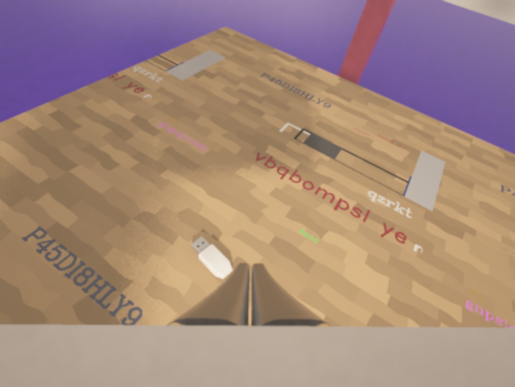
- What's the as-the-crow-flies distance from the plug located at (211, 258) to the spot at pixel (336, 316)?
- Approximately 4.3 inches.
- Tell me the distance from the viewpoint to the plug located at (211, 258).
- Approximately 9.0 inches.
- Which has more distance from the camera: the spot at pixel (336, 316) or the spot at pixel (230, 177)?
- The spot at pixel (230, 177).
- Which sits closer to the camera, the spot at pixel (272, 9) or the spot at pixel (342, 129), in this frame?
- The spot at pixel (342, 129).
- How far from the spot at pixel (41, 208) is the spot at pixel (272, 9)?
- Approximately 103.2 inches.
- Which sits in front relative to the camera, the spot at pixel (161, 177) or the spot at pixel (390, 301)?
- The spot at pixel (390, 301).
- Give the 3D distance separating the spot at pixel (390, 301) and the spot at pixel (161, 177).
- Approximately 9.4 inches.
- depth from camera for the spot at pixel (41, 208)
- Approximately 9.6 inches.
